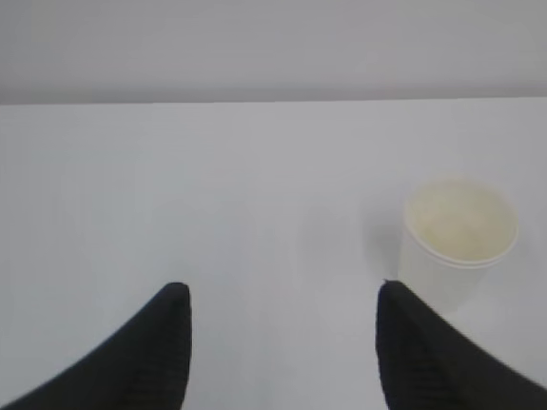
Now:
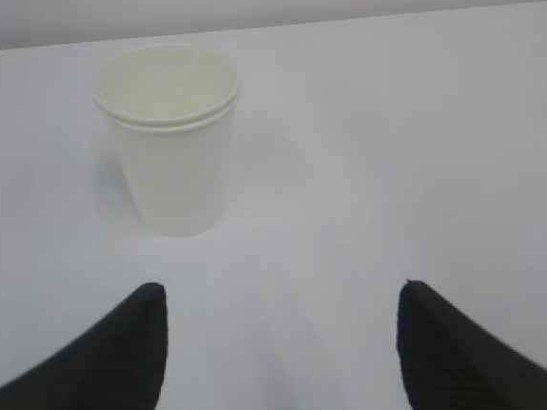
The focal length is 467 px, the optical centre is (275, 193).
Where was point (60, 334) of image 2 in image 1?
[348, 382]
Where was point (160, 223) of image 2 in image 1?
hidden
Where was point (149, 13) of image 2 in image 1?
[402, 83]
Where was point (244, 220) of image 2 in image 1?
[479, 320]
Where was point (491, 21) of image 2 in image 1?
out of view
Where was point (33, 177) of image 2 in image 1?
[319, 241]
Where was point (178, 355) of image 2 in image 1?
out of view
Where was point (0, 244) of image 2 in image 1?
[303, 296]
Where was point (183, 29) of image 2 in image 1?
[426, 96]
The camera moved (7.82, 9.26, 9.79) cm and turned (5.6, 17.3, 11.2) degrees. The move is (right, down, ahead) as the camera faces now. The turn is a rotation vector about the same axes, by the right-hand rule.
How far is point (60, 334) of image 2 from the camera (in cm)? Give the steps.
Same point in image 1: (348, 382)
Lens distortion: small
Without the rotation = (348, 382) rotated by (-5.6, -17.3, -11.2) degrees = (248, 430)
Disparity in x = 248 − 60 = 188 px
Pixels from centre = 248 − 275 = -27 px
Depth = (focal length × move right − pixels from centre × move ahead) ÷ disparity = (467 × 7.82 − (-27) × 9.79) ÷ 188 = (3651.94 − (-264.33)) ÷ 188 = 3916.27 ÷ 188 = 20.8 cm
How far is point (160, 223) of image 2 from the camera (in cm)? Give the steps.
Same point in image 1: hidden, so can't triangulate
Estimated depth ≈ 25.4 cm
